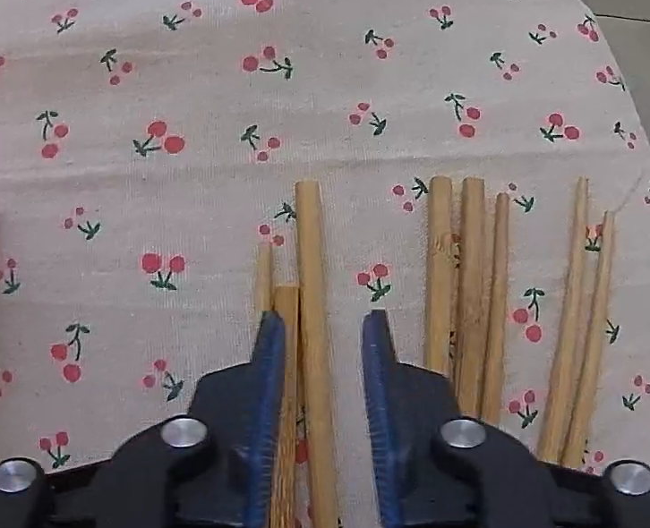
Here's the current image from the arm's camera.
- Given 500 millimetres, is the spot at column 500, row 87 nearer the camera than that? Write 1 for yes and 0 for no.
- 1
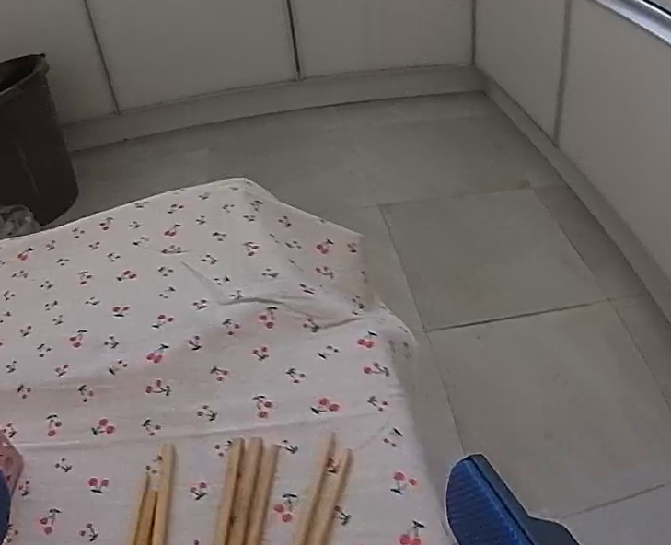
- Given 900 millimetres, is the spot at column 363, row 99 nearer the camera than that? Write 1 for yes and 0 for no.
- 0
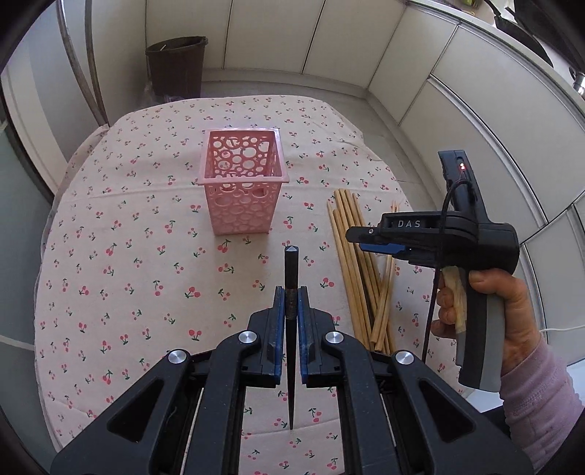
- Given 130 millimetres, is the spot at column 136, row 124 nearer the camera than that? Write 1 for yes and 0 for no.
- 0
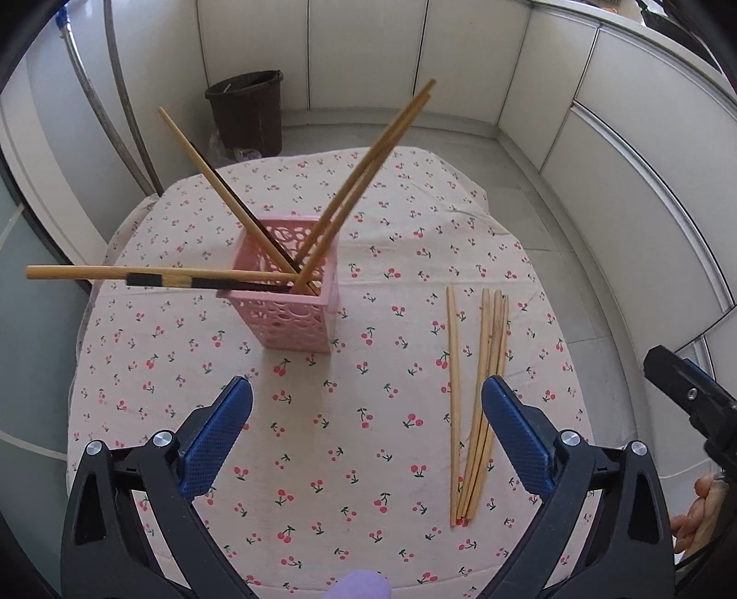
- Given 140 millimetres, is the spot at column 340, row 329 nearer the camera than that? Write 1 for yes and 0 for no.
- 0
